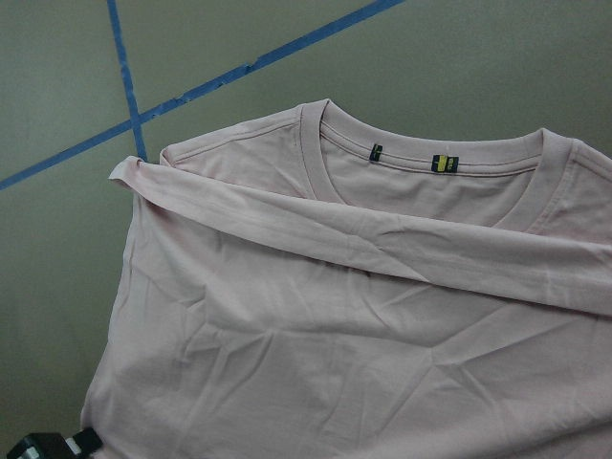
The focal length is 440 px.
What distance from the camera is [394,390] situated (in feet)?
1.030

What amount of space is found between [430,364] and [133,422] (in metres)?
0.267

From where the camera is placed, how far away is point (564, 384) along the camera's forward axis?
10.84 inches

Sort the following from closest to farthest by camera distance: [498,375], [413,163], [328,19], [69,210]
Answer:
[498,375], [413,163], [328,19], [69,210]

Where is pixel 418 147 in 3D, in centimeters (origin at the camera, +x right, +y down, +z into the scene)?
(8.0, -5.8, 31.9)

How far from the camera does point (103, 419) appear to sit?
0.405m

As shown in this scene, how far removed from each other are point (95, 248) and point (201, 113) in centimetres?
16.8

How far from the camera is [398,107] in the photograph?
0.327 metres

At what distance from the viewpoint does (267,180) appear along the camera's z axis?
14.25 inches

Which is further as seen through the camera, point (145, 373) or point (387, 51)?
point (145, 373)

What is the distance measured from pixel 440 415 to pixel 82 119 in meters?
0.421

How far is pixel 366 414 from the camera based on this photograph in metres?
0.320

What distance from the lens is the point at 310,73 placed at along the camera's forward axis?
355 millimetres

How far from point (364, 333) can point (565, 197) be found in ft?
0.532

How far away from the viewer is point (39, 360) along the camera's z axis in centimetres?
44.7

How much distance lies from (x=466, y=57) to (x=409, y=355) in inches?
8.39

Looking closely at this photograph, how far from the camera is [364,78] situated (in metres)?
0.337

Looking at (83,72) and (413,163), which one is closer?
(413,163)

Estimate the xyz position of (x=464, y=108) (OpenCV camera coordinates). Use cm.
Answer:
(11.0, -8.4, 30.9)

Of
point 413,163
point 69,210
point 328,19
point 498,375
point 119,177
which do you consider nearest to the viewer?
point 498,375

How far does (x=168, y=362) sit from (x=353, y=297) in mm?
177

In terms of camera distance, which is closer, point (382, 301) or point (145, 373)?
point (382, 301)

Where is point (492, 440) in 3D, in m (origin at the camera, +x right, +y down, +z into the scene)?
(0.121, 0.138, 0.288)
